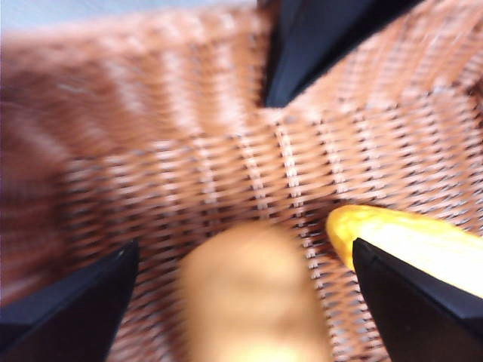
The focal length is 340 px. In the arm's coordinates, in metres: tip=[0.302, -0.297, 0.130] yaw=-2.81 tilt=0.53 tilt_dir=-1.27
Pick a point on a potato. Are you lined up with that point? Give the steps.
Potato: at (253, 302)
Spot straight below the gripper: (246, 250)
Offset right in the picture ≈ 0.002 m
Offset up in the picture ≈ -0.020 m
Picture right, in the arm's axes = (cos(yaw), sin(yaw)) = (cos(-2.81), sin(-2.81)) = (-0.946, -0.326)
Picture up, in the arm's axes = (-sin(yaw), cos(yaw)) = (0.326, -0.946)
Move = offset right · picture right + offset up · picture up = 0.002 · (-0.946, -0.326) + (-0.020) · (0.326, -0.946) = (-0.008, 0.018) m
Goal = tip + move = (0.302, -0.297) + (-0.008, 0.018) = (0.294, -0.279) m
Length of the move = √((-0.008)² + 0.018²) = 0.01970 m
Lined up (within 0.02 m)? 0.01970 < 0.02, so yes
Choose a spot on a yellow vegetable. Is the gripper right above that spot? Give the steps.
Yellow vegetable: at (407, 241)
Spot straight below the gripper: (246, 250)
Offset right in the picture ≈ 0.077 m
Offset up in the picture ≈ 0.003 m
Picture right, in the arm's axes = (cos(yaw), sin(yaw)) = (cos(-2.81), sin(-2.81)) = (-0.946, -0.326)
Picture up, in the arm's axes = (-sin(yaw), cos(yaw)) = (0.326, -0.946)
Move = offset right · picture right + offset up · picture up = 0.077 · (-0.946, -0.326) + 0.003 · (0.326, -0.946) = (-0.072, -0.028) m
Goal = tip + move = (0.302, -0.297) + (-0.072, -0.028) = (0.230, -0.325) m
Length of the move = √((-0.072)² + (-0.028)²) = 0.077 m
Lined up (within 0.02 m)? 0.077 ≥ 0.02, so no
